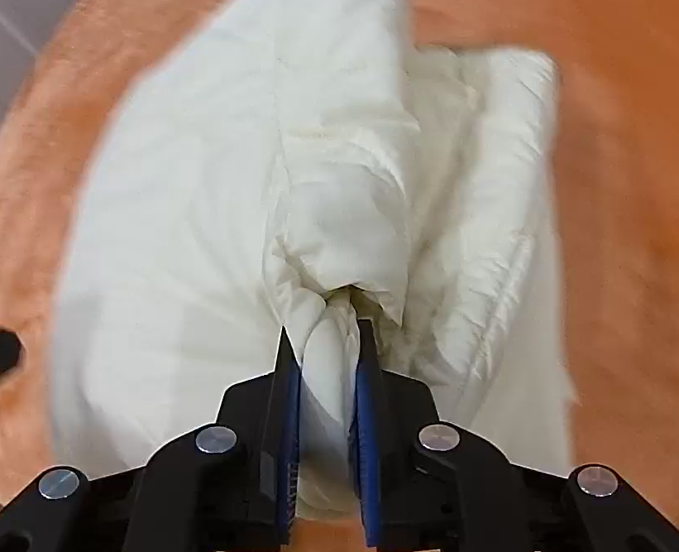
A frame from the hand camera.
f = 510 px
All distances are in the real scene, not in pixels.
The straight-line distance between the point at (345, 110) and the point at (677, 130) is 0.229 metres.
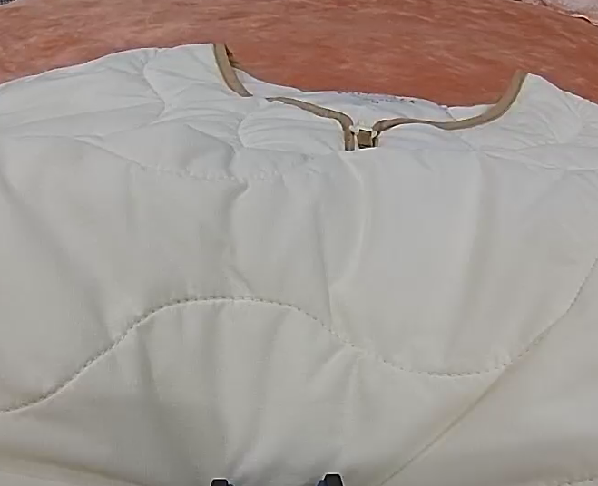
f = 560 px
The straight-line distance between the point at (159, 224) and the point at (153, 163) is 0.025 metres.
